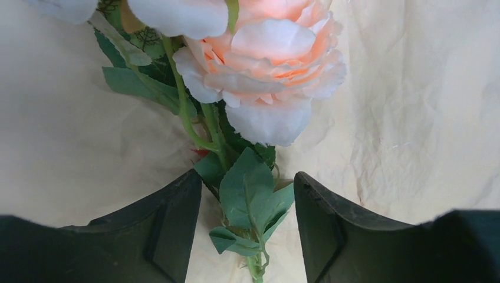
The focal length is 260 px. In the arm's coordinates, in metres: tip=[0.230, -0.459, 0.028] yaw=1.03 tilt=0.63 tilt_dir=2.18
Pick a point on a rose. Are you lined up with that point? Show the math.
Rose: at (271, 65)
Going straight down, the gripper lands at: (245, 173)
Gap right in the picture ≈ -0.007 m (measured parallel to the ground, though from here the point appears right of the landing spot)
Gap up in the picture ≈ 0.061 m
Picture right, in the arm's axes = (cos(yaw), sin(yaw)) = (cos(1.03), sin(1.03)) = (0.515, 0.857)
Picture up, in the arm's axes = (-sin(yaw), cos(yaw)) = (-0.857, 0.515)
Move = gap right × picture right + gap up × picture up = -0.007 × (0.515, 0.857) + 0.061 × (-0.857, 0.515) = (-0.056, 0.025) m
Goal = tip + move = (0.230, -0.459) + (-0.056, 0.025) = (0.174, -0.434) m
Distance to move = √((-0.056)² + 0.025²) = 0.061 m
Lined up (within 0.02 m)? 0.061 ≥ 0.02, so no
